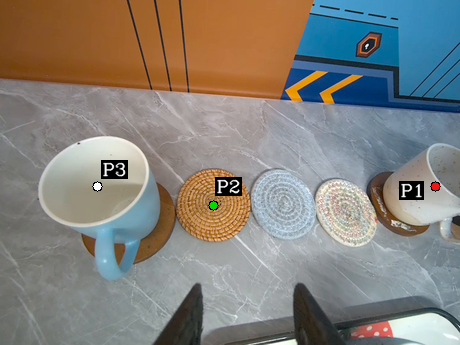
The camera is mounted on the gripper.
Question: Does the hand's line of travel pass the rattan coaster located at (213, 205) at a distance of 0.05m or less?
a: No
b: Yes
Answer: a

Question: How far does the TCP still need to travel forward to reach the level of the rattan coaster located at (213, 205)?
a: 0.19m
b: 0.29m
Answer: a

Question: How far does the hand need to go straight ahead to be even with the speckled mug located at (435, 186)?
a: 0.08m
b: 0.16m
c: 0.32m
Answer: b

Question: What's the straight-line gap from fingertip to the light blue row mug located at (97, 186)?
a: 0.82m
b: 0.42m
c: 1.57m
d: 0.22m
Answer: d

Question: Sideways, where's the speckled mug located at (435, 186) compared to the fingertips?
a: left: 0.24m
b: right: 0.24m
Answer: b

